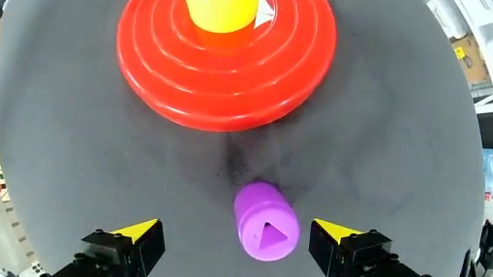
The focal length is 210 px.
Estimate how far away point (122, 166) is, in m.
0.14
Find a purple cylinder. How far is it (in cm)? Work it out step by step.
Position in the image: (265, 221)
Edge pixels: (237, 228), (295, 214)
Size in the image = √((295 - 237)² + (228 - 214)²) = 60 px
True size ≈ 2.7 cm
Depth = focal length · true size / size in the image = 210 · 2.7 / 60 = 9.4 cm
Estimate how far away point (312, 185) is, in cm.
14.0
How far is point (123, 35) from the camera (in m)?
0.11
